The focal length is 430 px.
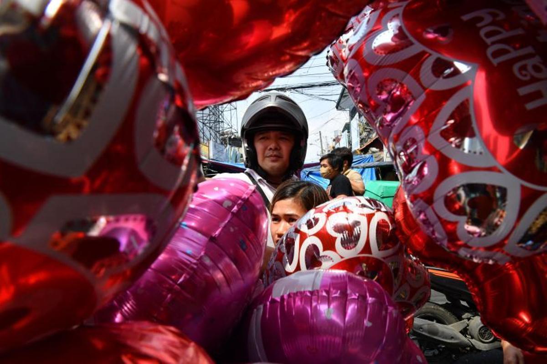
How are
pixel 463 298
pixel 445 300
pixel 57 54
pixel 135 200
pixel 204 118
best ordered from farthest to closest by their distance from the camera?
pixel 204 118
pixel 445 300
pixel 463 298
pixel 135 200
pixel 57 54

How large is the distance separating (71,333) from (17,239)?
0.65 feet

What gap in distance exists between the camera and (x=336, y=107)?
310 inches

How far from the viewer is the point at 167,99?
0.33m

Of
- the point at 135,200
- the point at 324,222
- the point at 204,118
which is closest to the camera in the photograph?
the point at 135,200

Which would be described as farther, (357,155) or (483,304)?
(357,155)

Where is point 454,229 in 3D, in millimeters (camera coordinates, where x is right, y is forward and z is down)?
(261, 620, 68)

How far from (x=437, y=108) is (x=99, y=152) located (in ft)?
1.63

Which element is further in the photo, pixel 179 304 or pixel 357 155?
pixel 357 155

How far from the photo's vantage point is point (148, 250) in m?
0.38

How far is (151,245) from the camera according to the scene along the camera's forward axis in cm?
37

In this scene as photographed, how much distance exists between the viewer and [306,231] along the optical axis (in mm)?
1056

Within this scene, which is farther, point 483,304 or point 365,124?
point 365,124

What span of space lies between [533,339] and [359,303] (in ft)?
1.25

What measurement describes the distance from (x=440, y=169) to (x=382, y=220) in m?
0.43

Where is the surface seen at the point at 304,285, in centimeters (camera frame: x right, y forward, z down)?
(5, 73, 18)

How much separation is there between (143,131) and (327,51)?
85cm

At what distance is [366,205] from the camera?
1088 mm

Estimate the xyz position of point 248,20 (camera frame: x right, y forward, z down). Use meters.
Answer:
(-0.04, 0.62, -0.23)

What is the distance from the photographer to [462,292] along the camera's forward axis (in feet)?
8.48

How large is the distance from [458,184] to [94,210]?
0.49 m

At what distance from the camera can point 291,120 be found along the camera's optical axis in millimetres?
1527

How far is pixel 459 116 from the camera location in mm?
603
